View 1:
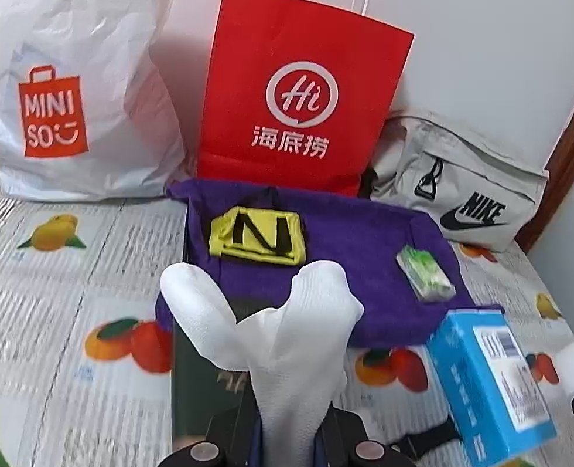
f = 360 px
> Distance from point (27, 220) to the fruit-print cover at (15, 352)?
Around 187 mm, point to point.
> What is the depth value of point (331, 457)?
Its depth is about 69 mm.
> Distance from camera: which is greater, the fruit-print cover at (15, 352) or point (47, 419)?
The fruit-print cover at (15, 352), it's more distant.
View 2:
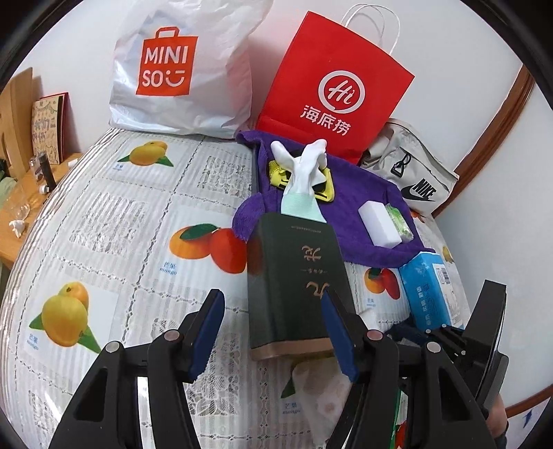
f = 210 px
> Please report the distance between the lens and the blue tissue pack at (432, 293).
It's about 242 mm away.
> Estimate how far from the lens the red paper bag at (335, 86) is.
Looks like 282 mm.
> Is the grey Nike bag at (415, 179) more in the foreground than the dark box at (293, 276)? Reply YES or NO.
NO
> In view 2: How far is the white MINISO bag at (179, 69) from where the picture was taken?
That's 186 mm.
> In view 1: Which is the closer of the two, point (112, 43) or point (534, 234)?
Closer: point (112, 43)
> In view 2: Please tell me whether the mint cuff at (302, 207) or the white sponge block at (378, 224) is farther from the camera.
That would be the white sponge block.
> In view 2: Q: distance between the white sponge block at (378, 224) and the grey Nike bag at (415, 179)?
Looks like 236 mm.
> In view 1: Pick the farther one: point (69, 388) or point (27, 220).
I think point (27, 220).
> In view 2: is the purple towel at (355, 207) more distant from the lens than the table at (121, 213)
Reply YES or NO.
YES
